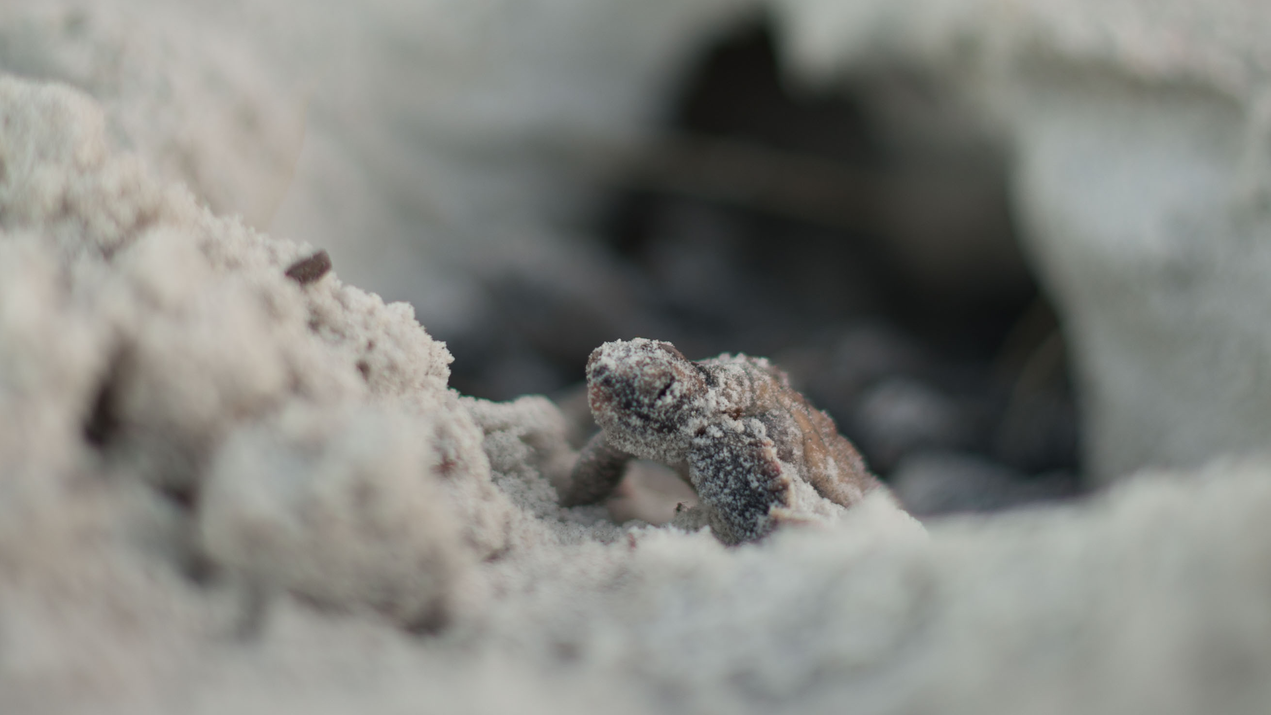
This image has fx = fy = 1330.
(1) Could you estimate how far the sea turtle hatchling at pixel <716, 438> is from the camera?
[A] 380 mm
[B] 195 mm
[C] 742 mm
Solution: [B]
